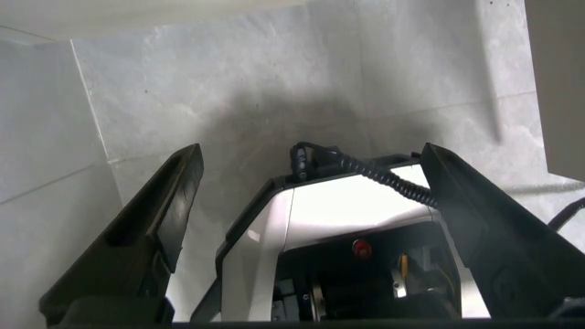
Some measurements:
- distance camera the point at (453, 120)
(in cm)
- 70.1cm
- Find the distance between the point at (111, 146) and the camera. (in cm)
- 61.5cm
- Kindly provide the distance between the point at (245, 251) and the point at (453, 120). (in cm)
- 56.9cm
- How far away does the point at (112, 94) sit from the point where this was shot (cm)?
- 58.4cm
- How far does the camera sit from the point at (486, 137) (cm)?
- 73.2cm
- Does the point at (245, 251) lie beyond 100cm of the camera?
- No
